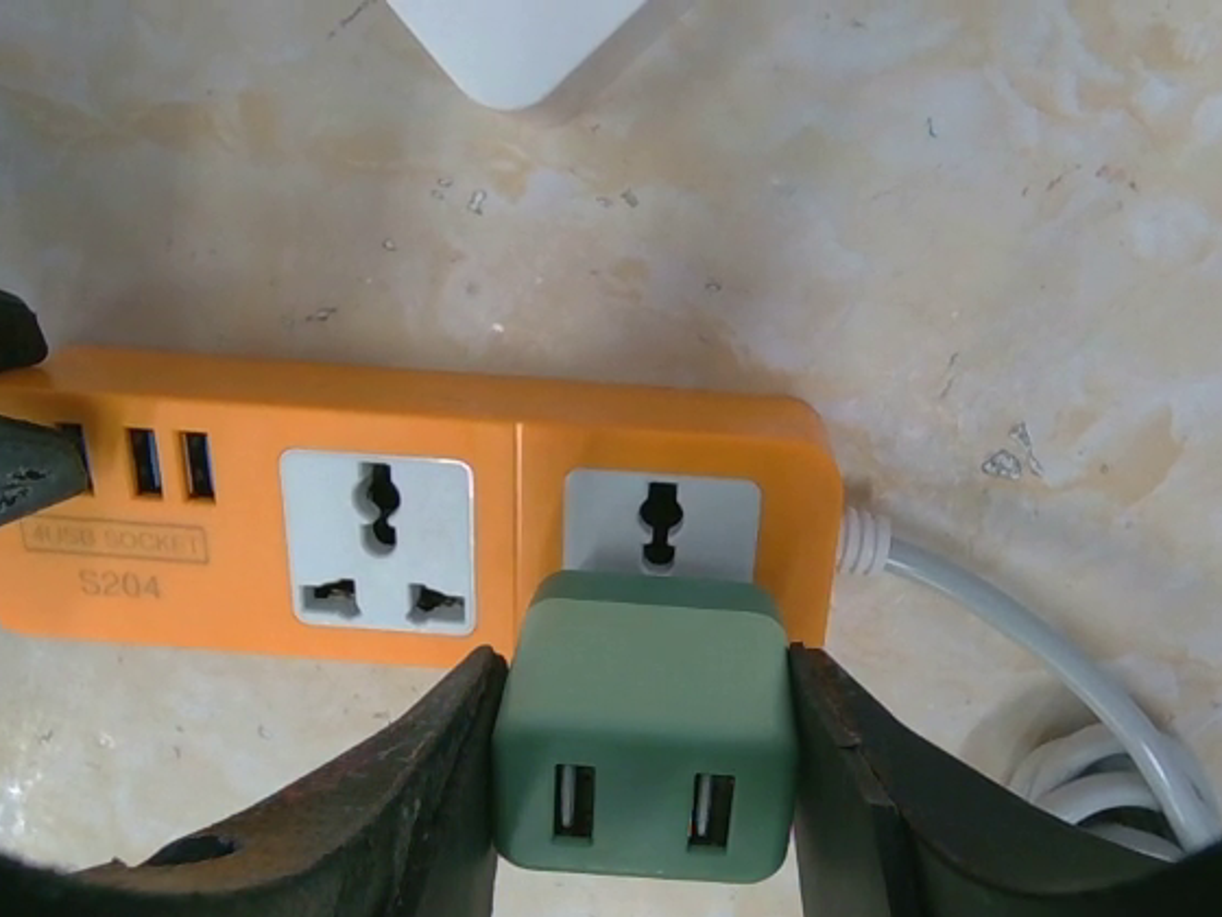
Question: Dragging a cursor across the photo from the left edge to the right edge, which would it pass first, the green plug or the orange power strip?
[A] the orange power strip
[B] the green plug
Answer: [A]

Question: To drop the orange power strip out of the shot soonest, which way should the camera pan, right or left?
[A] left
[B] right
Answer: [B]

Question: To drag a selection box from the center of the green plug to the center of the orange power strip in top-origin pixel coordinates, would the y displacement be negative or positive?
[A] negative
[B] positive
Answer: [A]

